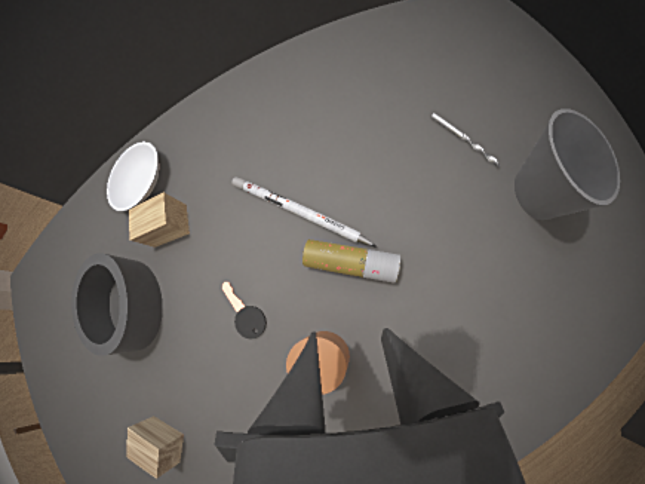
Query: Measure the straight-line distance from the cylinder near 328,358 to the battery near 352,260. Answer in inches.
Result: I'd say 2.7 inches.
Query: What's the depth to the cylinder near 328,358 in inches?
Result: Looks like 6.7 inches.
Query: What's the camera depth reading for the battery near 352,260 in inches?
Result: About 7.8 inches.
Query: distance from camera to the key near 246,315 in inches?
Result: I'd say 8.6 inches.
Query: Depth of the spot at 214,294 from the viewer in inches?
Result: Looks like 9.1 inches.
